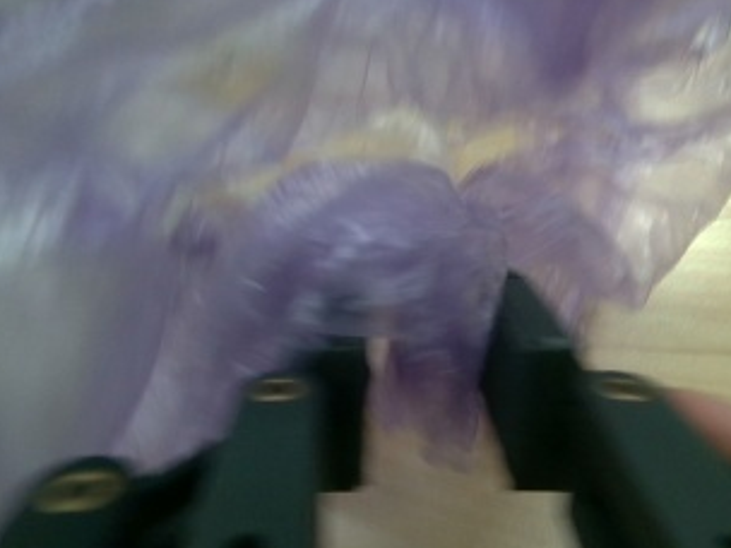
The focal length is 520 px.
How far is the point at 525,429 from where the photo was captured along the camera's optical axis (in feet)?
0.25

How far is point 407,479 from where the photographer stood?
0.500 ft

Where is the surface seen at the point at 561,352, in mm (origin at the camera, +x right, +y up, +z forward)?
(28, -11, 74)

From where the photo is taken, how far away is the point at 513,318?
8.2cm

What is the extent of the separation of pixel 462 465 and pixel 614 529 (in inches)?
3.79

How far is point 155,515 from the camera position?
6.2 centimetres

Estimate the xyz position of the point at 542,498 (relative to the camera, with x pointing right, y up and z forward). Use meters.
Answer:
(0.048, -0.062, 0.141)

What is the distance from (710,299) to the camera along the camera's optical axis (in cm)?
17.4

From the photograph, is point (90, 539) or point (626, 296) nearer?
point (90, 539)

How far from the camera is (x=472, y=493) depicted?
0.478ft

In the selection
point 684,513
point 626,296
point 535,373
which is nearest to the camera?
point 684,513

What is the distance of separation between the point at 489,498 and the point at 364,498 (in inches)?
1.40

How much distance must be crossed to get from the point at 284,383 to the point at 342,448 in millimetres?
15

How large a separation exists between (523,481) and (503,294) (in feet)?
0.10

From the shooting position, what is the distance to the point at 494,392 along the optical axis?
8.7 centimetres

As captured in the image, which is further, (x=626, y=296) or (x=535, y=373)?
(x=626, y=296)

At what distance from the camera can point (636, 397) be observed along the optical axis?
67mm

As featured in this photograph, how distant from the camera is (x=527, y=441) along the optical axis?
0.08 meters

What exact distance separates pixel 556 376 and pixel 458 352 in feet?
0.07

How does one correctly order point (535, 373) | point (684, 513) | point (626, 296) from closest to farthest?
point (684, 513)
point (535, 373)
point (626, 296)

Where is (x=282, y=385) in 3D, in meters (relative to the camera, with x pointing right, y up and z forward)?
(-0.012, -0.016, 0.074)
